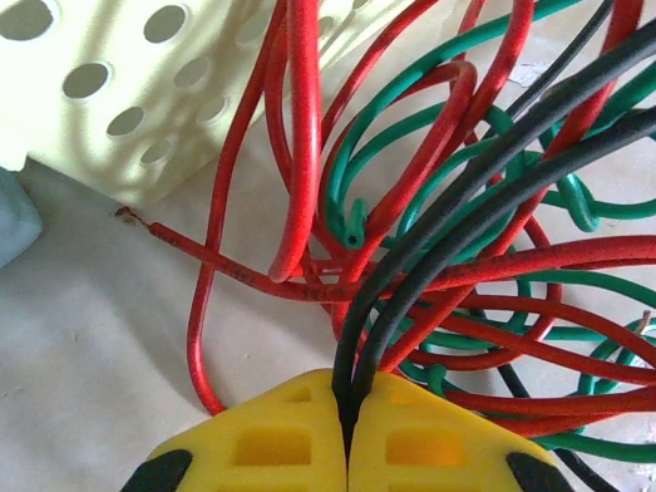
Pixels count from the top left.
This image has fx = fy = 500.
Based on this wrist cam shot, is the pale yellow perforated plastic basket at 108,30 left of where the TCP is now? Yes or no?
Yes.
